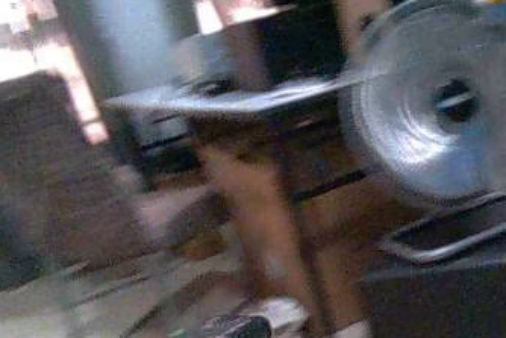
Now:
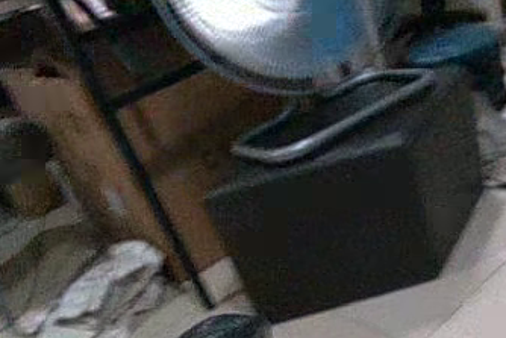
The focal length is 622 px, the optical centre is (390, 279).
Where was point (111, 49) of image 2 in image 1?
[304, 154]
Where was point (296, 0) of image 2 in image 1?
[452, 138]
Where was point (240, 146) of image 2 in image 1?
[386, 241]
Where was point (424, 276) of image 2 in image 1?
out of view
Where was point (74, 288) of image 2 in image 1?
hidden
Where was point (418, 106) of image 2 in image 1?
out of view
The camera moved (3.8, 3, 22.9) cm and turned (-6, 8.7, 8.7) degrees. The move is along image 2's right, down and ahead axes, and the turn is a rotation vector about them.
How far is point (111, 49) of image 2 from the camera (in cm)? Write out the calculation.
Match in image 1: (304, 154)
Lens distortion: small
Without the rotation = (304, 154) rotated by (6, -8.7, -8.7) degrees = (177, 102)
Disparity in x = 177 - 111 = 66 px
Pixels from centre = 177 - 390 = -213 px
Depth = (focal length · move right - pixels from centre · move ahead) / disparity = (622 · 3.8 - (-213) · 22.9) / 66 = (2363.6 - (-4877.7)) / 66 = 7241.3 / 66 = 109.7 cm
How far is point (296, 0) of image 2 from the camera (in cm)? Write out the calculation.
Match in image 1: (452, 138)
Lens distortion: small
Without the rotation = (452, 138) rotated by (6, -8.7, -8.7) degrees = (330, 67)
Disparity in y = 67 - 0 = 67 px
Pixels from centre = 67 - 279 = -212 px
Depth = (focal length · move down - pixels from centre · move ahead) / disparity = (622 · 3 - (-212) · 22.9) / 67 = (1866 - (-4854.8)) / 67 = 6720.8 / 67 = 100.3 cm
